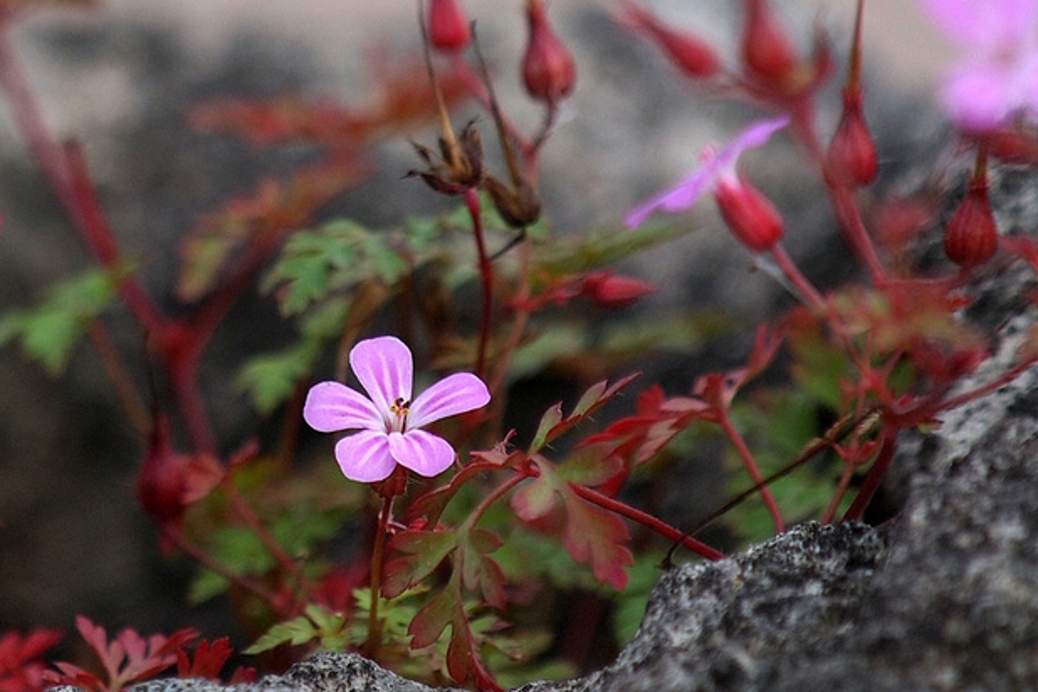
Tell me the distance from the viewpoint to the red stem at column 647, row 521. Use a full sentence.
The red stem at column 647, row 521 appears at a camera distance of 16.2 cm.
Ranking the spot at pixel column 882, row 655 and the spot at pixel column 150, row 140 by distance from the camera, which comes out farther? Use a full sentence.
Of the two, the spot at pixel column 882, row 655 and the spot at pixel column 150, row 140, the farther is the spot at pixel column 150, row 140.
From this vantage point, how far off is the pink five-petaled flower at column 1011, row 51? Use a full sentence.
From where the picture was taken, the pink five-petaled flower at column 1011, row 51 is about 14.7 cm away.
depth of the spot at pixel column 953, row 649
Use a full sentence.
The distance from the camera to the spot at pixel column 953, row 649 is 14.3 cm.
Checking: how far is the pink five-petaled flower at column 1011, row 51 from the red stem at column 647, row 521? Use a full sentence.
The segment joining the pink five-petaled flower at column 1011, row 51 and the red stem at column 647, row 521 has a length of 4.1 cm.
